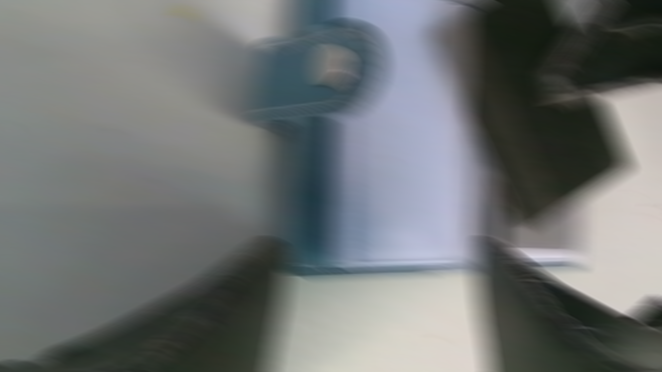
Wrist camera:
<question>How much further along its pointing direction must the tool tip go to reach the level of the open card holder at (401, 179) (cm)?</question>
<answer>3.2 cm</answer>
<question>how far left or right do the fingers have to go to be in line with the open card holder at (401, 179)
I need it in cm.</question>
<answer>Right by 0.7 cm</answer>
